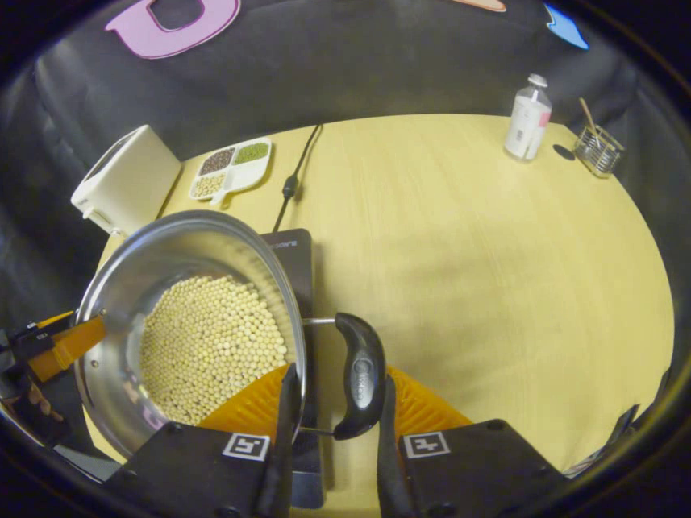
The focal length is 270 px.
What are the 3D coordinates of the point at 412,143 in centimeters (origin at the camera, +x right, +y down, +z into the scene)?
(11.2, -21.5, 37.6)

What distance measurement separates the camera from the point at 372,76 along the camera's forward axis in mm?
343

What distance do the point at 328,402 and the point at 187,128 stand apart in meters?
0.590

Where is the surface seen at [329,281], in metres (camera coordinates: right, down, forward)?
(-0.017, 0.027, 0.269)

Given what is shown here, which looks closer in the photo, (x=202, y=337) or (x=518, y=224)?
(x=202, y=337)

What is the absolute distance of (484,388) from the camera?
192 mm

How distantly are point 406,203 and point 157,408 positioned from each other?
1.279 ft

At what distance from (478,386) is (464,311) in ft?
0.286

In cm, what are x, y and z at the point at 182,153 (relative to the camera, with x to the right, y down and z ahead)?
(-36.9, -27.9, 45.8)

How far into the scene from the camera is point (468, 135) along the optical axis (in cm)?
37.8

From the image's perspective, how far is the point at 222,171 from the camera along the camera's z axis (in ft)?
1.256

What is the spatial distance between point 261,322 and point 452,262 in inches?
7.96

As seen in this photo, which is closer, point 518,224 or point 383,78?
point 518,224

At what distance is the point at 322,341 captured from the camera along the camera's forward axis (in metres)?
0.214

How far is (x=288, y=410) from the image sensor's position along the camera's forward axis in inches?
3.53

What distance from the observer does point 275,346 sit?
183 millimetres

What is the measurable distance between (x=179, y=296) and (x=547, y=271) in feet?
1.348

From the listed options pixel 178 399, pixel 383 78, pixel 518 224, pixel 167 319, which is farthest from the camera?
pixel 383 78

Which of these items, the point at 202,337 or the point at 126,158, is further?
the point at 126,158

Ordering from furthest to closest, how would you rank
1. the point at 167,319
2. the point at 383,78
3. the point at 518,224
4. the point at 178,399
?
the point at 383,78, the point at 518,224, the point at 167,319, the point at 178,399

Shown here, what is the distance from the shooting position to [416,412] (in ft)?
0.281

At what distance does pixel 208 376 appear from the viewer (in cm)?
18.0

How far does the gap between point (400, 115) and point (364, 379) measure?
516mm
